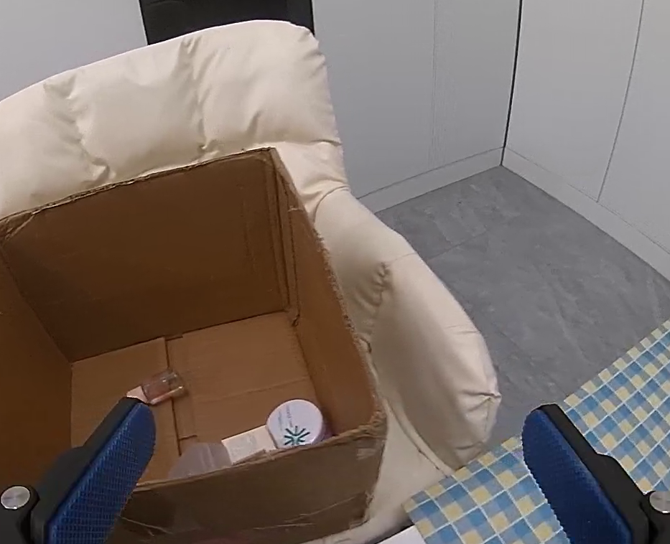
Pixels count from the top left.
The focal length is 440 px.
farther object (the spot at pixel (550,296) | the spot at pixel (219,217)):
The spot at pixel (550,296).
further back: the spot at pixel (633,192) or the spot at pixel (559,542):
The spot at pixel (633,192).
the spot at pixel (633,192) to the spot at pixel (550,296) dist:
0.451 m.
